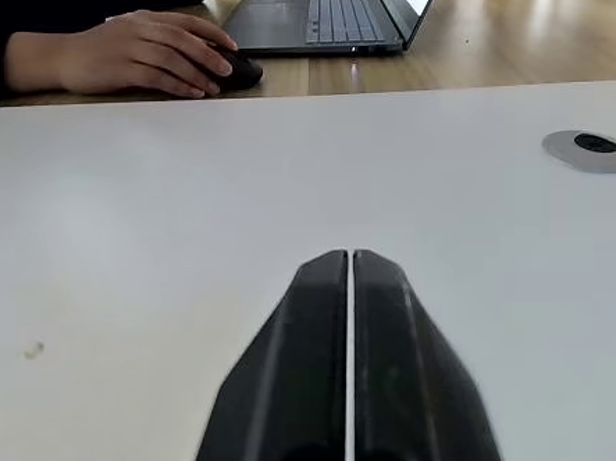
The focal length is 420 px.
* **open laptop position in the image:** (x=314, y=21)
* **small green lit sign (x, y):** No small green lit sign in view.
